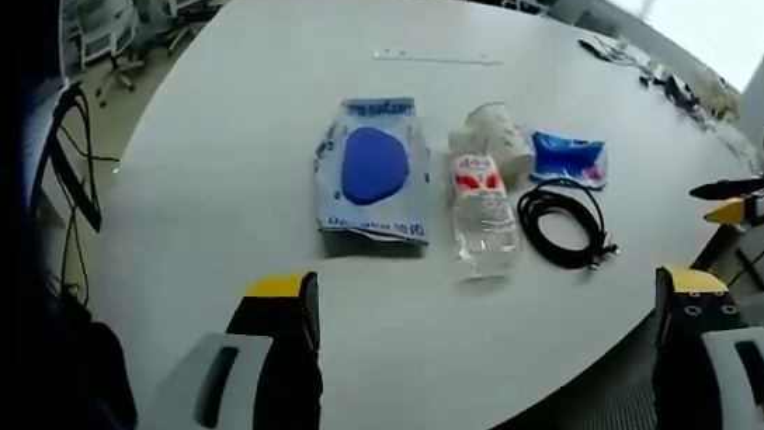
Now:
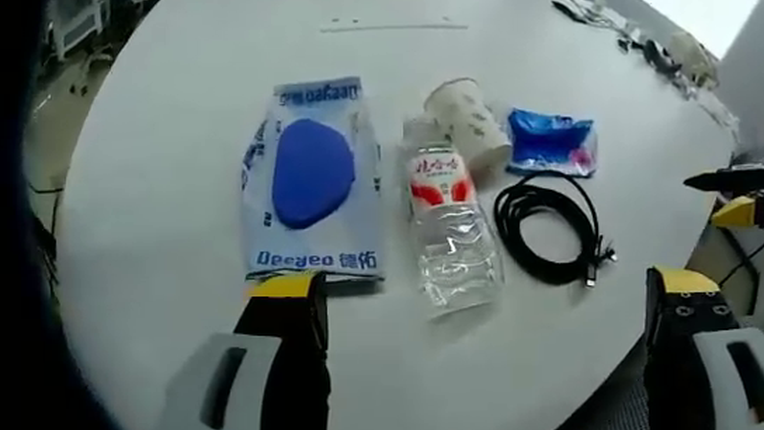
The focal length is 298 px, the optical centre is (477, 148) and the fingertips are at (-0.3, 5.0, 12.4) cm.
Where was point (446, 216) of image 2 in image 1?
[481, 200]
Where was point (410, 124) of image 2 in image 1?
[454, 136]
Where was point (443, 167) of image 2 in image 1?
[479, 165]
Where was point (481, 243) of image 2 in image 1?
[508, 226]
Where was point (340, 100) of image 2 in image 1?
[397, 114]
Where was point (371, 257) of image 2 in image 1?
[420, 228]
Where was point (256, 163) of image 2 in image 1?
[327, 155]
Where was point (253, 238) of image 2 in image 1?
[325, 206]
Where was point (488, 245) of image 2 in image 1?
[513, 229]
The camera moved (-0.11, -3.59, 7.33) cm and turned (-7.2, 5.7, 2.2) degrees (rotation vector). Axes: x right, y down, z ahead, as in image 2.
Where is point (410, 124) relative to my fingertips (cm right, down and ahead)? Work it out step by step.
Match in image 1: (454, 136)
Lens distortion: small
With the camera's turn undone = (454, 136) rotated by (7.2, -5.7, -2.2) degrees = (422, 99)
Parallax in y = 99 - 124 = -25 px
Pixels from centre = 99 - 148 = -49 px
Depth = (focal length * move down - pixels from centre * move ahead) / parallax = (298 * (-3.59) - (-49) * 7.33) / (-25) = (-1069.82 - (-359.17)) / (-25) = -710.65 / (-25) = 28.4 cm
Right of the camera: about -6.5 cm
Down from the camera: about -2.4 cm
Offset = (right, down, depth) - fingertips = (-6.5, -2.4, 28.4) - (-0.3, 5.0, 12.4) = (-6.2, -7.4, 16.0) cm
Would closing now pinch that exact spot? no
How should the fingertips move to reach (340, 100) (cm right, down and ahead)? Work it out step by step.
Match in image 1: (397, 114)
Lens distortion: too large to triangulate
Depth: about 28.8 cm
Right of the camera: about -14.5 cm
Down from the camera: about -5.1 cm
Offset = (right, down, depth) - fingertips = (-14.5, -5.1, 28.8) - (-0.3, 5.0, 12.4) = (-14.2, -10.1, 16.4) cm
Would closing now pinch that exact spot? no
